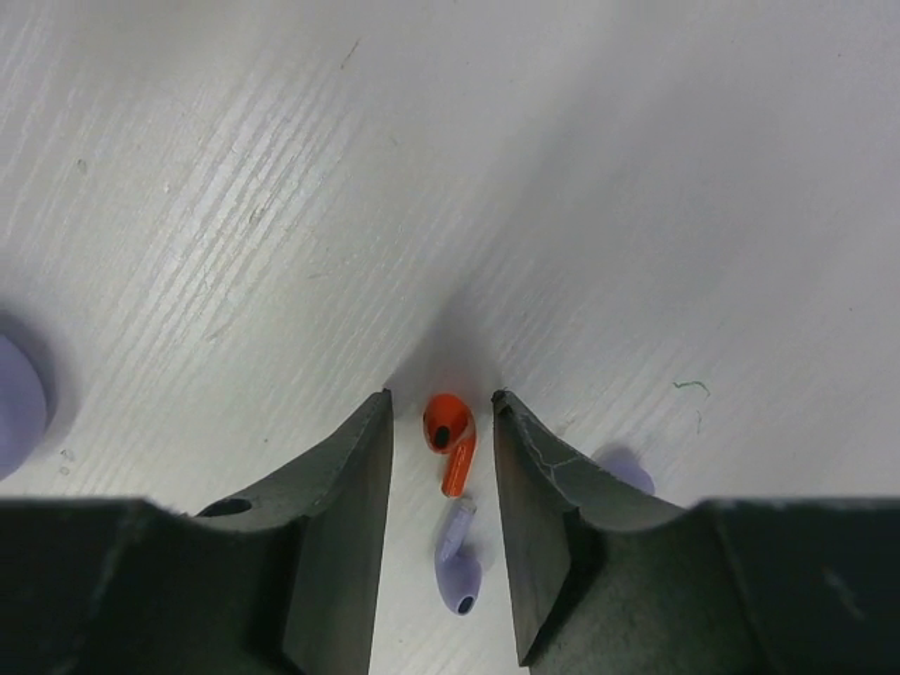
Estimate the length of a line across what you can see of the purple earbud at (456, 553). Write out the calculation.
Real size ≈ 3.2 cm
Edge pixels: (452, 502), (462, 615)
Size in the image = √((462 - 452)² + (615 - 502)²) = 113 px
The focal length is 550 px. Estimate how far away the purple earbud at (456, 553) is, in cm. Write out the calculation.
Distance from the camera = focal length × real size / size in the image = 550 × 3.2 / 113 = 15.6 cm
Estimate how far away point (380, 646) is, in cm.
17.7
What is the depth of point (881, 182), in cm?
13.7
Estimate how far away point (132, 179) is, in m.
0.133
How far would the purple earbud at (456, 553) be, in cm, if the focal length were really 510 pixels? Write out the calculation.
Distance from the camera = focal length × real size / size in the image = 510 × 3.2 / 113 = 14.4 cm
